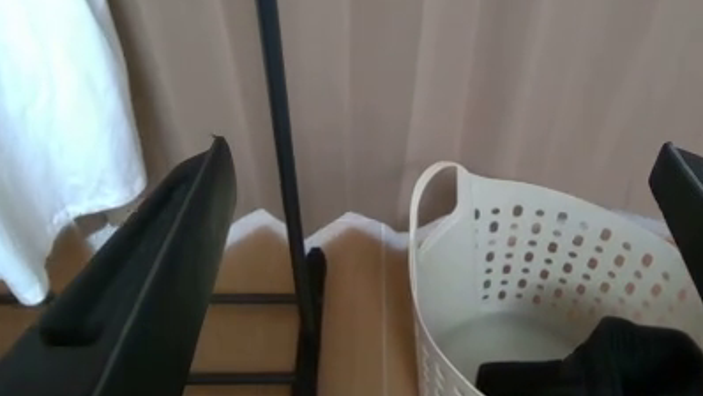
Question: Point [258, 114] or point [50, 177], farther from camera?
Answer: point [258, 114]

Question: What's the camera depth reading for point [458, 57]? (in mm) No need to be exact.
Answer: 919

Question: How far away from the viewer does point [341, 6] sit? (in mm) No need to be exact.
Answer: 910

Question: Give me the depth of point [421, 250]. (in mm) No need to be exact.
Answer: 796

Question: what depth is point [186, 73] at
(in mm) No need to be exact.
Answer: 962

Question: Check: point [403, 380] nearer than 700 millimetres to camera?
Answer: No.

